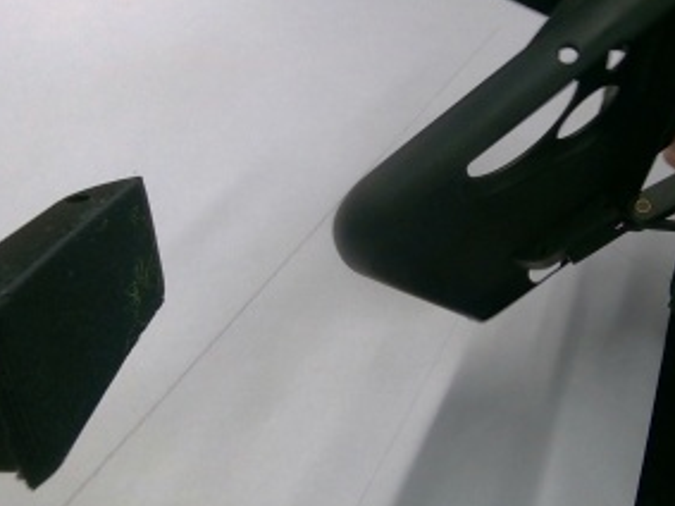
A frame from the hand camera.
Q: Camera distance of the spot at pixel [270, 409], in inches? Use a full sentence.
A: The spot at pixel [270, 409] appears at a camera distance of 9 inches.
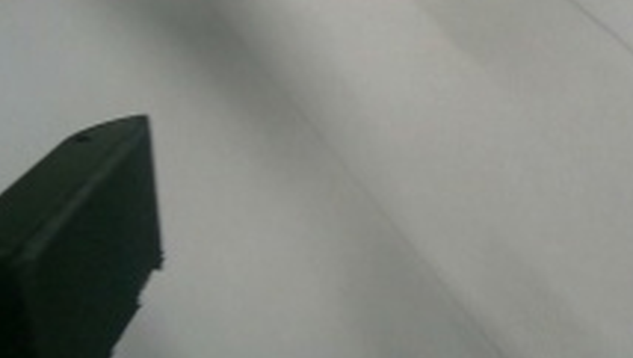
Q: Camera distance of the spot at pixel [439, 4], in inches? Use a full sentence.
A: The spot at pixel [439, 4] appears at a camera distance of 8 inches.
